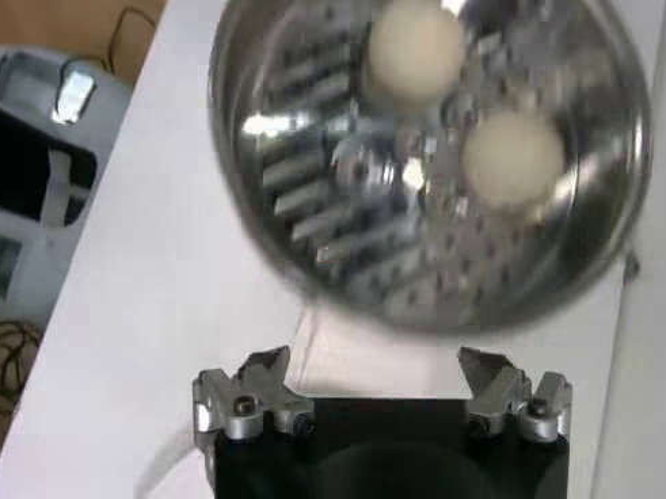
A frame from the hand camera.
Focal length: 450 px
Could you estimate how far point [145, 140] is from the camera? 477 mm
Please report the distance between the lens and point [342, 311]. 259 mm
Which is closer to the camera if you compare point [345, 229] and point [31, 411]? point [345, 229]
